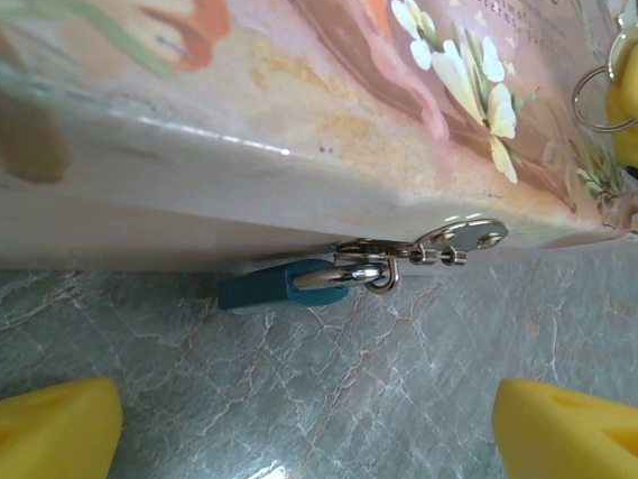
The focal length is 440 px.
In the real scene, the surface at (90,403) and the pink tin seen at (284,132) are separated by 0.068 meters, point to point.
As for the surface at (586,85) and the pink tin seen at (284,132), the farther away is the surface at (586,85).
The tiny blue padlock seen at (271,285) appears at a camera distance of 0.105 meters.
From the look of it, the surface at (394,281) is 0.097 meters from the camera.
The camera is separated from the surface at (141,434) by 0.108 meters.
